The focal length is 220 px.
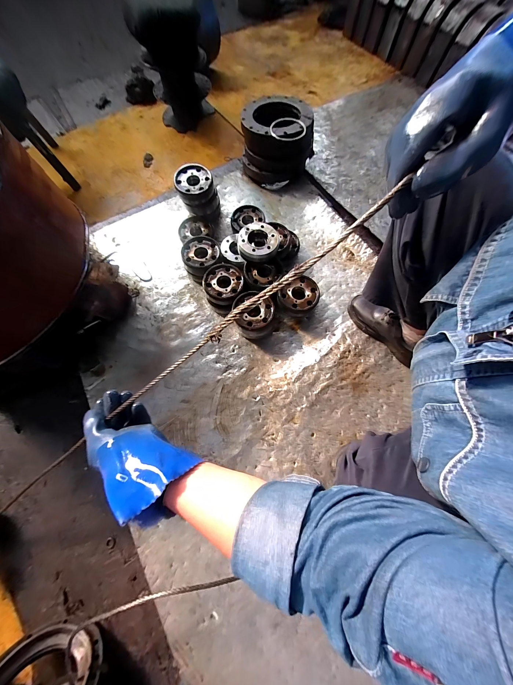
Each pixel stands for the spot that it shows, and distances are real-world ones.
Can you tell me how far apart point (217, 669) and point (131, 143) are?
5.238 feet

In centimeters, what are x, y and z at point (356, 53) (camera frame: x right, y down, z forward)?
(38.7, -111.4, 83.6)

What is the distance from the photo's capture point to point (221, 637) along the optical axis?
44.6cm

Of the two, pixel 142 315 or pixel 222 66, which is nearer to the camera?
pixel 142 315

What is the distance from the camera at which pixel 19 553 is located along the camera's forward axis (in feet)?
1.641

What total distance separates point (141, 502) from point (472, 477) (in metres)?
0.304

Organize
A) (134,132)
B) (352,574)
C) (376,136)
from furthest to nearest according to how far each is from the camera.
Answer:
(134,132) > (376,136) > (352,574)

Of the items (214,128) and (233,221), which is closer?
(233,221)

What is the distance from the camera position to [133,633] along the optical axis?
0.452 metres

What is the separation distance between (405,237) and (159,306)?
635 mm

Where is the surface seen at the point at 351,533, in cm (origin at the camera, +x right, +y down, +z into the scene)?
(7.9, 15.9, 18.1)

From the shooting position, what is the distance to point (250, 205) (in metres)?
0.745

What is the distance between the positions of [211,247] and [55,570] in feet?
2.884

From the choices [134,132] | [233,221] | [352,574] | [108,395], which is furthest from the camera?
[134,132]

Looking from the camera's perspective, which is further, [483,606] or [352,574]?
[352,574]

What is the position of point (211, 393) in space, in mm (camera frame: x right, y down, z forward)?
(-124, 143, 604)

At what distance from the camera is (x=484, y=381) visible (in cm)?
19.2

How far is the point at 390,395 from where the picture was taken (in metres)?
0.612

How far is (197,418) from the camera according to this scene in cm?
58.2

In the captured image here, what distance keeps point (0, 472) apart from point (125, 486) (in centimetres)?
58.4

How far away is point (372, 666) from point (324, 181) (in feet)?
3.353

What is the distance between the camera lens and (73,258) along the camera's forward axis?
494 mm

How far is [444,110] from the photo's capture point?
0.187 m
